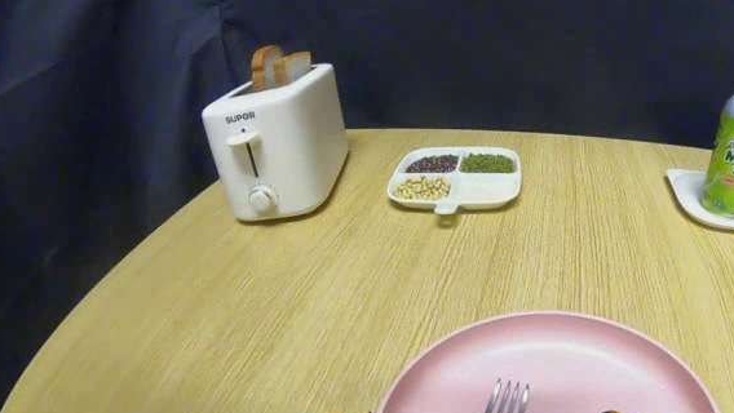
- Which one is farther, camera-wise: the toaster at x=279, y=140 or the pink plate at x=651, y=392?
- the toaster
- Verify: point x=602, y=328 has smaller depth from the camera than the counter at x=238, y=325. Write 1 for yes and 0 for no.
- 1
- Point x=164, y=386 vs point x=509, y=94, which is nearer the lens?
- point x=164, y=386
